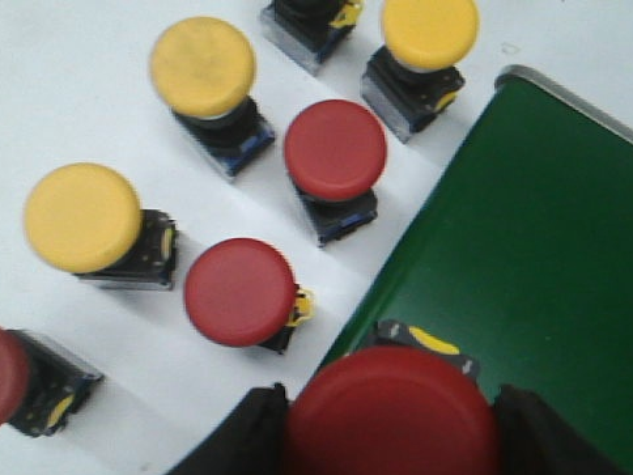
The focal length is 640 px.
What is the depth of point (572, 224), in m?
0.24
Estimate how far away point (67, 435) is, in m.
0.28
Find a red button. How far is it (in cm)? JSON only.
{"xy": [391, 457], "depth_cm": 11.0}
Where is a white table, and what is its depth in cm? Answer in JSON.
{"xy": [50, 77], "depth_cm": 30.3}
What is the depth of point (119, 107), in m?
0.30
